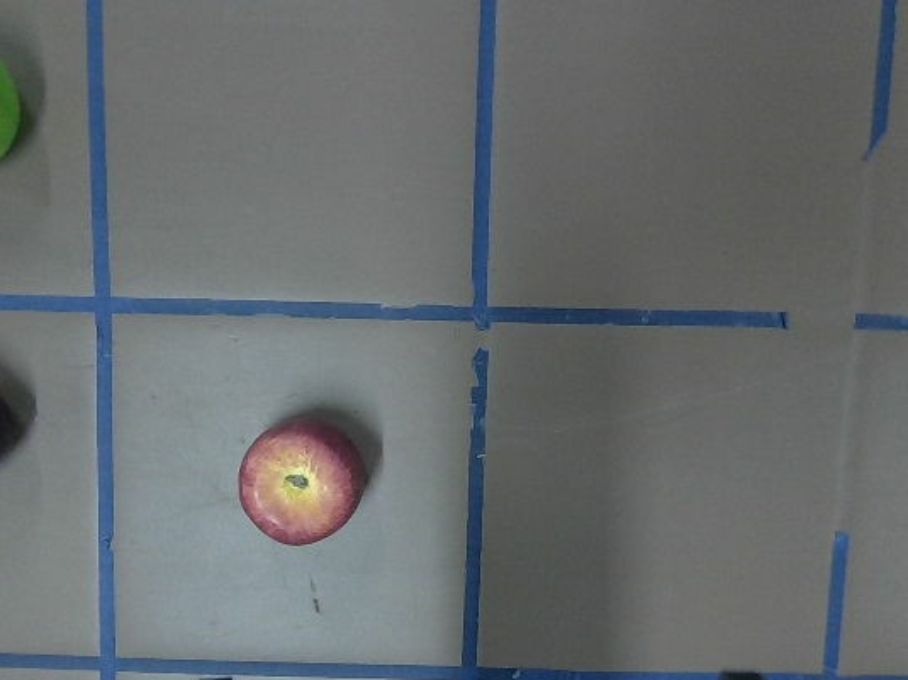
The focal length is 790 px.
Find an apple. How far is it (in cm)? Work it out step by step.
Position in the image: (301, 470)
Edges: (256, 525), (345, 436)
Span in pixels = √((345 - 256)² + (525 - 436)²) = 126 px
Actual span ≈ 7.3 cm
Distance = focal length × actual span / span in pixels = 790 × 7.3 / 126 = 45.8 cm
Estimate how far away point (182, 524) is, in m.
0.516
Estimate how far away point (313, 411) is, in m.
0.508
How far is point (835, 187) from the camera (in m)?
0.487
